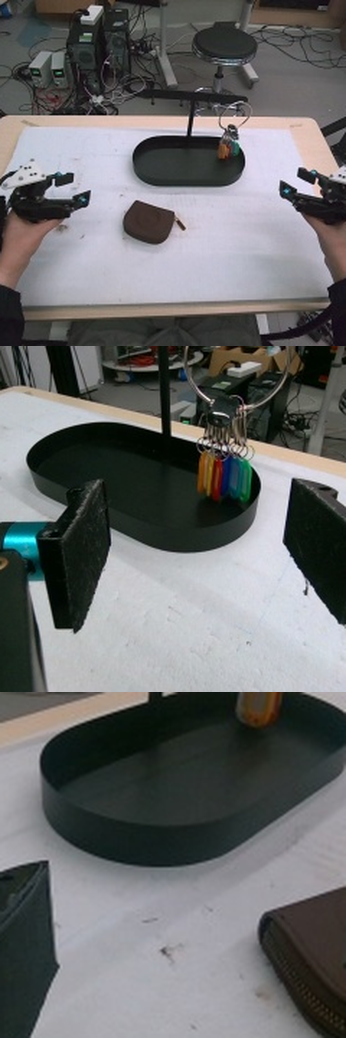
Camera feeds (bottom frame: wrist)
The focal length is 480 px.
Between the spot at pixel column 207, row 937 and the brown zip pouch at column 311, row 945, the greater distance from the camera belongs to the spot at pixel column 207, row 937.
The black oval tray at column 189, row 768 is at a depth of 39 cm.
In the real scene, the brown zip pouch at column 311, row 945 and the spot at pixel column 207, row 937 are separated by 6 cm, point to point.
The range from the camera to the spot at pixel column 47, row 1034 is 20 cm.
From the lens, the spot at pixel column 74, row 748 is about 37 cm away.
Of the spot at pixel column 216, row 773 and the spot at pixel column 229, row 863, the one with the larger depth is the spot at pixel column 216, row 773.
